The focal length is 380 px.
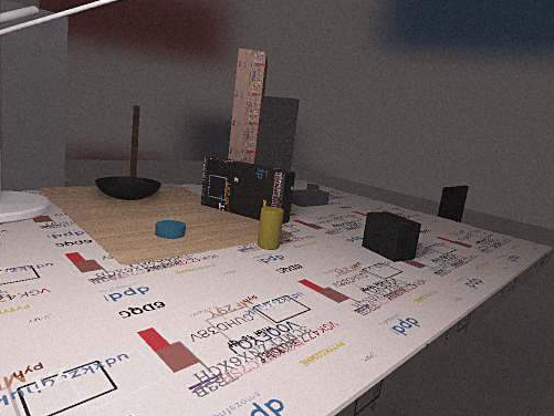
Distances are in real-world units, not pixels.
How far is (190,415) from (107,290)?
0.179m

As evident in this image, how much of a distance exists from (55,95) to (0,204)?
1.262 m

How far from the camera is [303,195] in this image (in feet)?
2.651

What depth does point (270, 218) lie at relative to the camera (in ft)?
1.706

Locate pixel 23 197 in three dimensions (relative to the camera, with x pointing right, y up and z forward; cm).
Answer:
(-38.8, 1.7, 58.7)

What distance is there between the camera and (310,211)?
2.566 feet

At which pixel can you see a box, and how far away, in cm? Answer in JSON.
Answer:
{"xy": [248, 105], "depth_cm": 76.0}

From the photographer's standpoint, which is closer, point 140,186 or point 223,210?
point 223,210

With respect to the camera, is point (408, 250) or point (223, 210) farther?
point (223, 210)

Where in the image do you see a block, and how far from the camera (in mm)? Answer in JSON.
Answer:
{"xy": [310, 197], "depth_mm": 823}

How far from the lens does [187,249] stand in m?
0.495

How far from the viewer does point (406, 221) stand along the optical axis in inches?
21.84

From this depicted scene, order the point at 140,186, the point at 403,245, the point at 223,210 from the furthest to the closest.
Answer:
1. the point at 140,186
2. the point at 223,210
3. the point at 403,245

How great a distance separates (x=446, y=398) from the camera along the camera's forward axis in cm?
123.8

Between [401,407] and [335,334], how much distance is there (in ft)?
3.349

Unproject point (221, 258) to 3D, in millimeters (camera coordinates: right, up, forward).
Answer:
(-69, -62, 481)

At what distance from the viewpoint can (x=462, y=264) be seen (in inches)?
22.37

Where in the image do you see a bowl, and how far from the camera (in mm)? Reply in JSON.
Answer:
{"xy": [127, 183], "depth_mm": 760}

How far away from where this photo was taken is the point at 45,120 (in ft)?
5.195

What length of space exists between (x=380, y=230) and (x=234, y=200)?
0.266m
